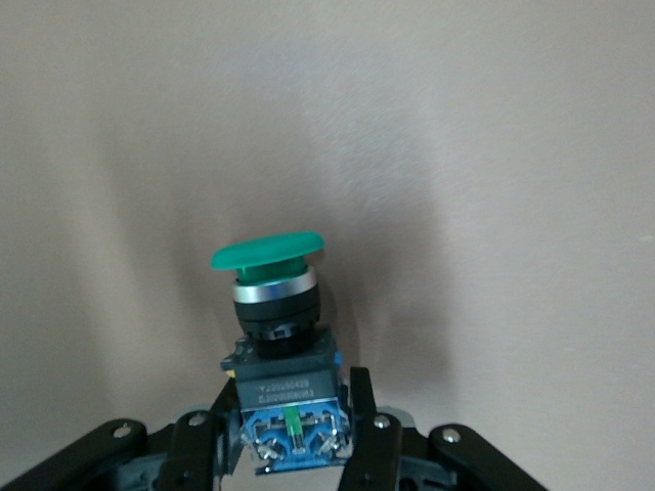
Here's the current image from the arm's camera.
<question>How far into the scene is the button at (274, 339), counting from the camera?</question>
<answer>Approximately 12.5cm.</answer>
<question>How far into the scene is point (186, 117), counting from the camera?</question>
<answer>Approximately 15.7cm.</answer>
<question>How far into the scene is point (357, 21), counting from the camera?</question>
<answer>Approximately 15.1cm.</answer>
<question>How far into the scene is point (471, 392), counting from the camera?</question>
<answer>Approximately 16.2cm.</answer>
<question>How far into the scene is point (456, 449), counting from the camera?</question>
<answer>Approximately 10.3cm.</answer>
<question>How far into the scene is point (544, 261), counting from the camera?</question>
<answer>Approximately 15.6cm.</answer>
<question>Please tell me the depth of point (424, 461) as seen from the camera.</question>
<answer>About 10.5cm.</answer>
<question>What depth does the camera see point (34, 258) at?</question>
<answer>It's about 16.4cm away.</answer>
